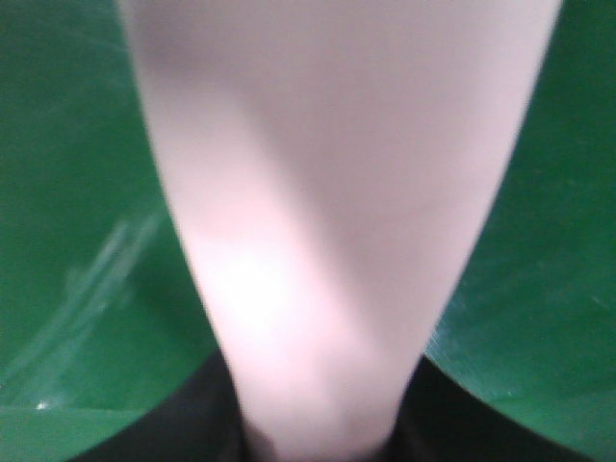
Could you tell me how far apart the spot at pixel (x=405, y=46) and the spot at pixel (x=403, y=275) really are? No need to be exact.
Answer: about 4 centimeters
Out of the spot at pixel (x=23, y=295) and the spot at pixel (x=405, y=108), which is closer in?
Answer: the spot at pixel (x=405, y=108)
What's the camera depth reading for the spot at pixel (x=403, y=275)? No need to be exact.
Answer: about 9 centimeters
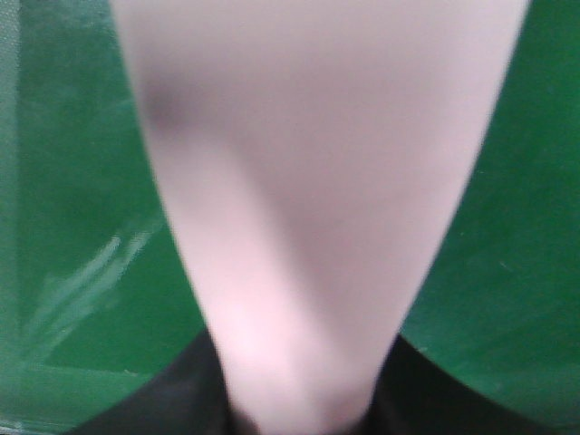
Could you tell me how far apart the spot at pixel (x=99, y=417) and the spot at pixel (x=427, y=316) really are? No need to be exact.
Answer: about 15 centimeters
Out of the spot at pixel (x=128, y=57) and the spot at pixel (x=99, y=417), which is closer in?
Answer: the spot at pixel (x=99, y=417)
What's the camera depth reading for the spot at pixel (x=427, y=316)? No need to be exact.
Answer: about 19 centimeters
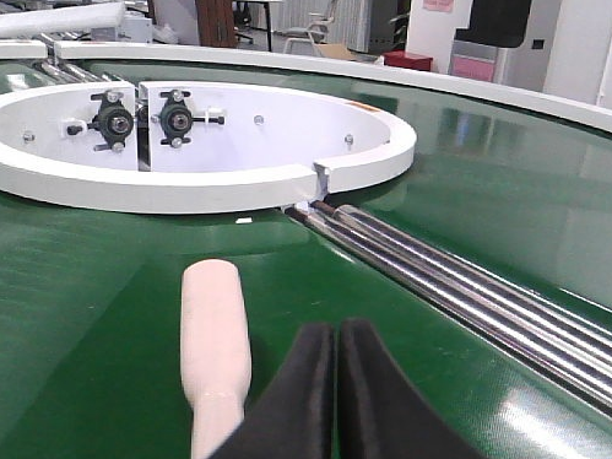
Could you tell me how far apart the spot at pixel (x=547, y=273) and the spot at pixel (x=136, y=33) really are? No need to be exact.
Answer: about 177 centimeters
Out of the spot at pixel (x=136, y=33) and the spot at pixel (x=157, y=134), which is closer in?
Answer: the spot at pixel (x=157, y=134)
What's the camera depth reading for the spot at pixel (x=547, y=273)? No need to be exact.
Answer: about 60 centimeters
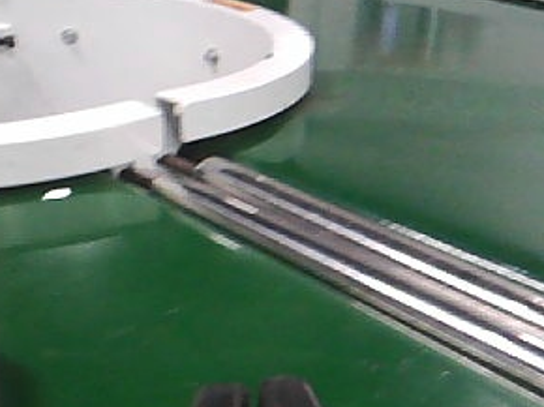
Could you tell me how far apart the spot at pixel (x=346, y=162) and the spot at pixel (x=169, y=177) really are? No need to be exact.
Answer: about 15 centimeters
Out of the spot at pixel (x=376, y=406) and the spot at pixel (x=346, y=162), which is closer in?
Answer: the spot at pixel (x=376, y=406)
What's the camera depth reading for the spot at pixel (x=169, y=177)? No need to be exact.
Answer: about 67 centimeters
